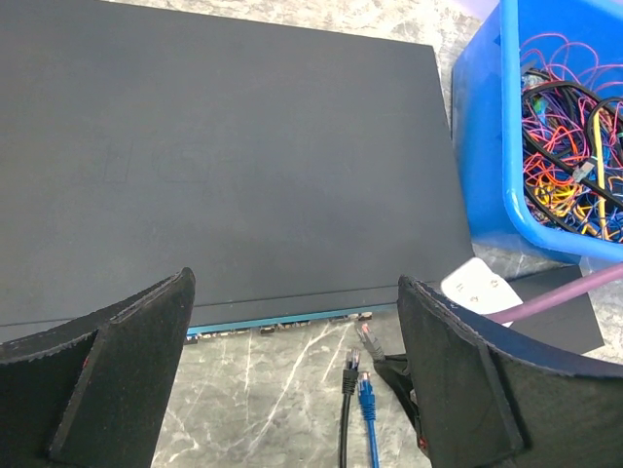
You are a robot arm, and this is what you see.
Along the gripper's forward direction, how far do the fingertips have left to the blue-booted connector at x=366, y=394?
about 3.3 centimeters
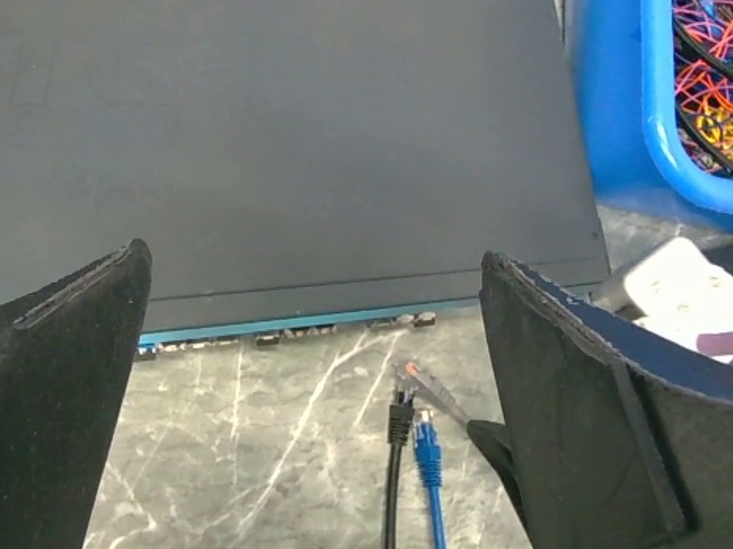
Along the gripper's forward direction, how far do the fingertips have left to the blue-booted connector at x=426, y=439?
about 3.6 centimeters
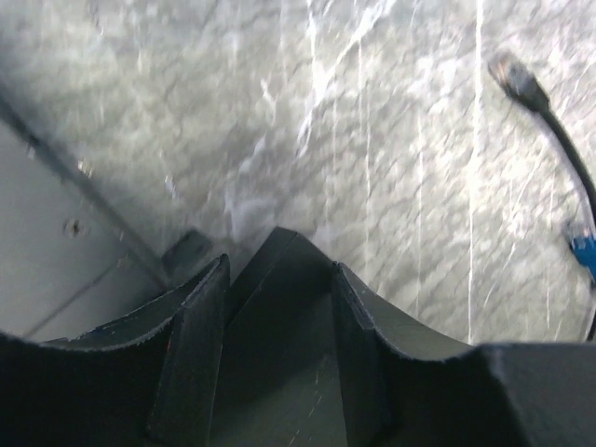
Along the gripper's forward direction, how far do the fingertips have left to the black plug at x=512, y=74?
about 13.1 centimeters
